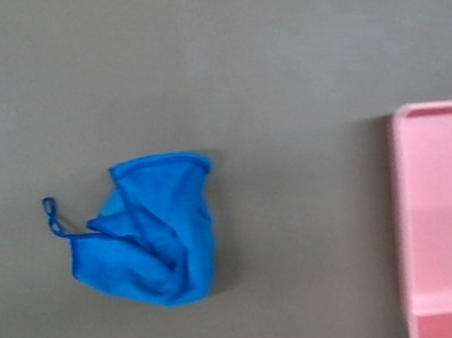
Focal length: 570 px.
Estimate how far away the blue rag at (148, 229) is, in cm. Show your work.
Real span ≈ 17.1 cm
Opposite edges: (54, 234), (210, 227)
Span in pixels = sqrt((210 - 54)^2 + (234 - 227)^2) = 156 px
Depth = focal length * real span / span in pixels = 570 * 17.1 / 156 = 62.5 cm
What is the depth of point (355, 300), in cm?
61.2
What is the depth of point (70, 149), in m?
0.588
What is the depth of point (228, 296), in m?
0.613
